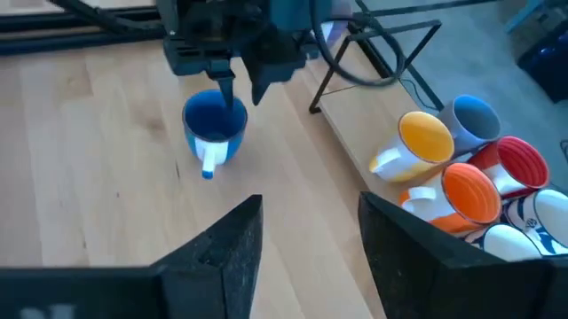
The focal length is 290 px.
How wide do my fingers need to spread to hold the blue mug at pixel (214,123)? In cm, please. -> 8.6 centimetres
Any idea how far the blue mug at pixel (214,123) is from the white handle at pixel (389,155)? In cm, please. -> 25.0 centimetres
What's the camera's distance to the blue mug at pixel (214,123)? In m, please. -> 0.418 metres
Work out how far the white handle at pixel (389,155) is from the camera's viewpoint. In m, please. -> 0.395 metres
